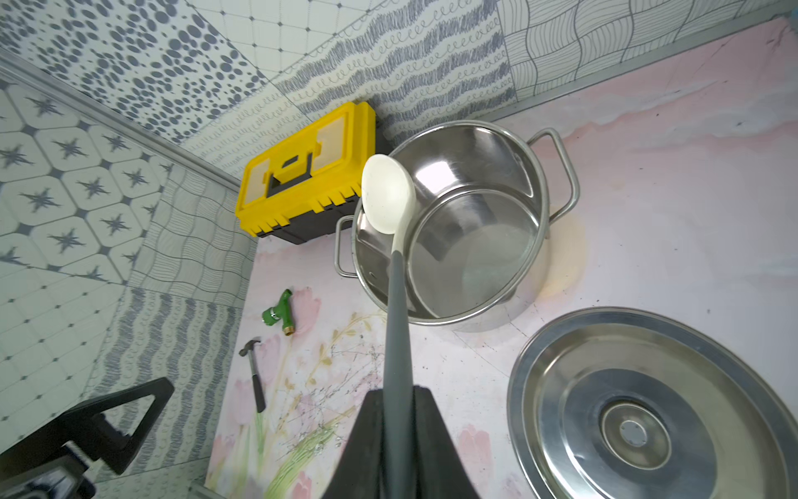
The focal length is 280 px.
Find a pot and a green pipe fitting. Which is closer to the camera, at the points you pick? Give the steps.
Pot: at (478, 233), depth ≈ 50.1 cm
Green pipe fitting: at (278, 312), depth ≈ 67.5 cm
Depths: 50.1 < 67.5
Closer to the camera: pot
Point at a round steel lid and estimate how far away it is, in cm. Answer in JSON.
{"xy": [641, 414], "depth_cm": 30.7}
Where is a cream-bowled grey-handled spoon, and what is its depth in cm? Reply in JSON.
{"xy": [386, 184], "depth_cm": 27.4}
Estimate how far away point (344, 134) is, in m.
0.503
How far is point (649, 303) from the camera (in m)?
0.355
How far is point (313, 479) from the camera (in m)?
0.516
